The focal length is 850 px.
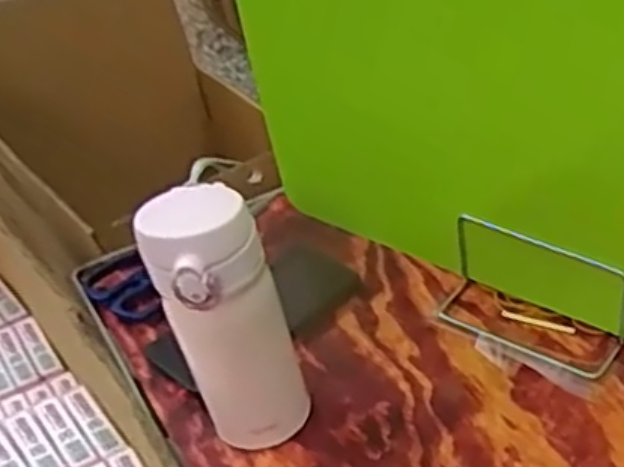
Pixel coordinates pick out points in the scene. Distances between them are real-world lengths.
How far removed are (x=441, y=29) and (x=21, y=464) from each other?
0.473m

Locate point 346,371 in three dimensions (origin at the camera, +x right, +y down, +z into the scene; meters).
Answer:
(0.029, 0.108, 0.672)

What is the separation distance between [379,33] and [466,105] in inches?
3.20

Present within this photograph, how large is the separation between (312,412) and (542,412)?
170mm

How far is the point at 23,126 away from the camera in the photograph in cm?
111.9

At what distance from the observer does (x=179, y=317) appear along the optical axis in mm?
544

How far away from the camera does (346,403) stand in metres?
0.646

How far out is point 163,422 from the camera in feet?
2.190

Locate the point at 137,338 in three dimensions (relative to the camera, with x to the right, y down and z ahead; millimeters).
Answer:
(-134, 88, 751)

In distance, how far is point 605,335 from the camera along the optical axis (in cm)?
64.0

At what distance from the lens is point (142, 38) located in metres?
1.253

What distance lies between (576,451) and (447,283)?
8.10 inches

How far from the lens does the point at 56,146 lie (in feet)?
3.841

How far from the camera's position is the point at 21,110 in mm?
1109

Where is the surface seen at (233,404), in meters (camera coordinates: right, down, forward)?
(-0.048, 0.115, 0.595)

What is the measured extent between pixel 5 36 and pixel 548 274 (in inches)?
27.80

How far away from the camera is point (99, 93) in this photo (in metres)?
1.209
